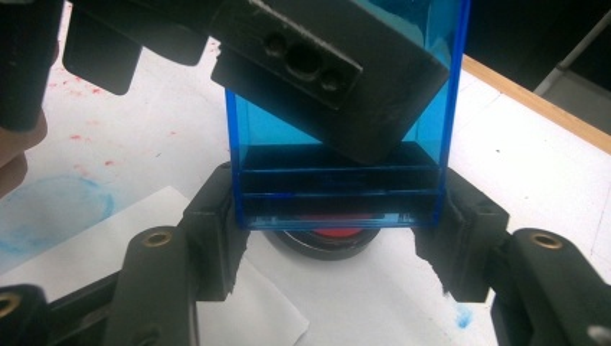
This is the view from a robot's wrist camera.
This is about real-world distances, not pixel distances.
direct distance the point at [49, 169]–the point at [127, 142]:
41 mm
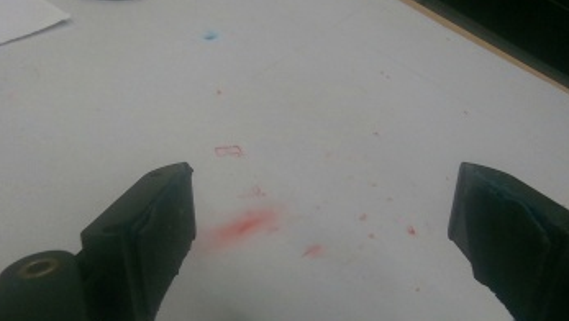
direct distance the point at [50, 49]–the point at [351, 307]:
198 mm
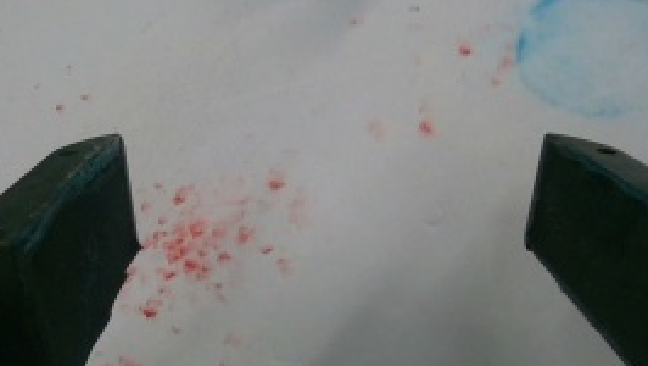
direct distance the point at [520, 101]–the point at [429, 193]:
36 mm
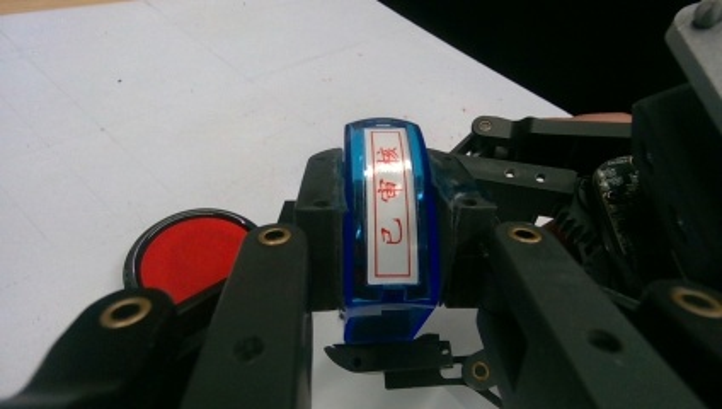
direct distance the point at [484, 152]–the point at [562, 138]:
27 mm
